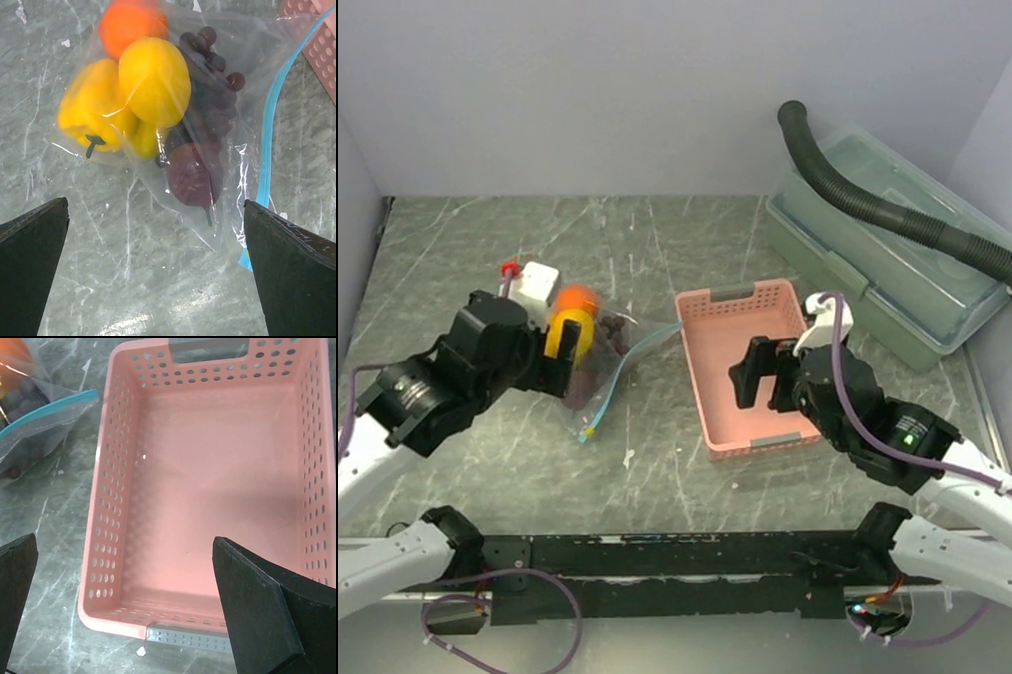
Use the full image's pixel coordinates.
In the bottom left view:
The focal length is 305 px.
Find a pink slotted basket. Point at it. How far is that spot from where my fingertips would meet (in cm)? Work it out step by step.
Where the fingertips would meet: at (124, 542), depth ≈ 14.9 cm
Pink slotted basket: at (104, 499), depth ≈ 31.1 cm
Forward = object depth − fingertip depth = 31.1 − 14.9 = 16.2 cm
Right of the fingertips ≈ -2.7 cm
Down from the fingertips ≈ -2.4 cm
Total distance = √(forward² + right² + down²) = √(16.2² + (-2.7)² + (-2.4)²) = 16.6 cm
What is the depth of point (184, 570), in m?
0.335
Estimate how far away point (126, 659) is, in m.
0.332
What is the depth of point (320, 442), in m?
0.264
